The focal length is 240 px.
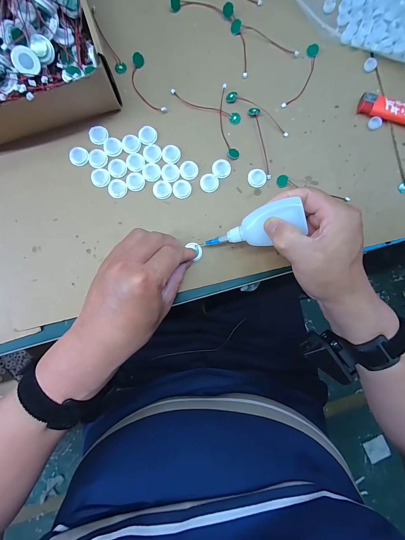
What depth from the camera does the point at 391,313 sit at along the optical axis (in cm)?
24.3

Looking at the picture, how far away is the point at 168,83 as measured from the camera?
12.16 inches

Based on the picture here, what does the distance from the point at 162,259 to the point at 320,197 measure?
165 mm

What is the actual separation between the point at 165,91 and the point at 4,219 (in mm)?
254

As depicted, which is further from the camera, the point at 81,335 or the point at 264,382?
the point at 264,382

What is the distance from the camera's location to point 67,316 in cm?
29.3

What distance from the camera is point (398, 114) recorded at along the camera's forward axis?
0.984 feet

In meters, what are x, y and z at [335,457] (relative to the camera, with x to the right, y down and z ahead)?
(0.163, 0.229, 0.299)

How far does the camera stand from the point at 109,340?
0.232 metres

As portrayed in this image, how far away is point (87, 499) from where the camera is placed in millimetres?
254

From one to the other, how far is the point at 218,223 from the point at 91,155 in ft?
0.578

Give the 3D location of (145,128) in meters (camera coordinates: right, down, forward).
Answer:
(-0.071, -0.176, 0.304)

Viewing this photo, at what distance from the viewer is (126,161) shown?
0.303m

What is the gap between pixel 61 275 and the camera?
0.973ft

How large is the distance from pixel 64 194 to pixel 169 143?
5.69 inches

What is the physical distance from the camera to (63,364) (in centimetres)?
23.4

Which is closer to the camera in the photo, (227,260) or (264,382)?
(227,260)

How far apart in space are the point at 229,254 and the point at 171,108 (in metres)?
0.198

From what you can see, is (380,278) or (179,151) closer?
(179,151)

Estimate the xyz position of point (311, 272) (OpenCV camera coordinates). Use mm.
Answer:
(101, 2, 225)

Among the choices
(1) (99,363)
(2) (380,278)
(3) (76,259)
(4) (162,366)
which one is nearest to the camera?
(1) (99,363)

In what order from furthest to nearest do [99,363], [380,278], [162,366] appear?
[380,278]
[162,366]
[99,363]

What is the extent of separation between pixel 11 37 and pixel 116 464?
44.1 cm
